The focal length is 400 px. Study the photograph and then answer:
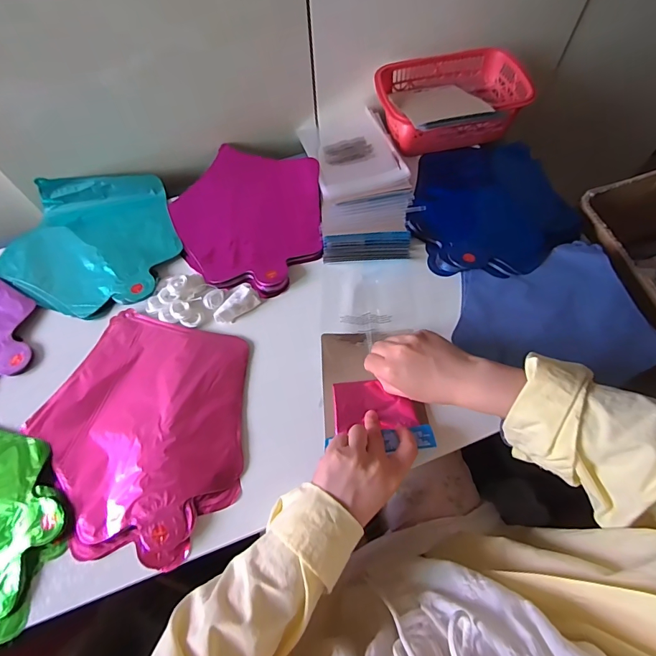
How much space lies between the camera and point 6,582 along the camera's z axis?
1.273 feet

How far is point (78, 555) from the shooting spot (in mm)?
401

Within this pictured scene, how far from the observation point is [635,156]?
122.7cm

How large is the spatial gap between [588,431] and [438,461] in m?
0.24

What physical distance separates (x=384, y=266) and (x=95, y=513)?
43.5 cm

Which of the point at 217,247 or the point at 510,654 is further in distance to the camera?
the point at 217,247

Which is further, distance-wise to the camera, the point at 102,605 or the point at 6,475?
the point at 102,605

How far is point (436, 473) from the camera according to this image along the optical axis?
1.761 ft

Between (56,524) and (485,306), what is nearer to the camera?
(56,524)

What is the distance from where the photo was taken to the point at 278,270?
53.3 cm

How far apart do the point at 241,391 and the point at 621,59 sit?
1.24m

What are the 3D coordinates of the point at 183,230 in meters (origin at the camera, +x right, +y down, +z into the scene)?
(-0.208, -0.141, 0.578)

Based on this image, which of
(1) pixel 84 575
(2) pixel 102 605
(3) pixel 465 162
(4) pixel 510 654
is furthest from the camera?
(2) pixel 102 605

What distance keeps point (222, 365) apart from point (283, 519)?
19.7cm

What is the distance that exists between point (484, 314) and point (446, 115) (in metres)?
0.27

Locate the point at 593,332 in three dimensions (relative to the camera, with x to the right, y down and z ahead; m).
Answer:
(0.323, 0.006, 0.489)

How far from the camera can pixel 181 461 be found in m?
0.43

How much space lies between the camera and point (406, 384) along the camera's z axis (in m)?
0.40

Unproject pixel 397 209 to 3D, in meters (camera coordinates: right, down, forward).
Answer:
(0.098, -0.168, 0.569)

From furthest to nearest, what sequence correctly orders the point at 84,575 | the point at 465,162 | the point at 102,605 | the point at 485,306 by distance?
the point at 102,605 → the point at 465,162 → the point at 485,306 → the point at 84,575

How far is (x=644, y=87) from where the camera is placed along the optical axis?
1.04 m

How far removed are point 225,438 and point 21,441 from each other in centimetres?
22.8

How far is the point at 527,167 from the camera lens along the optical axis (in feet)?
2.08
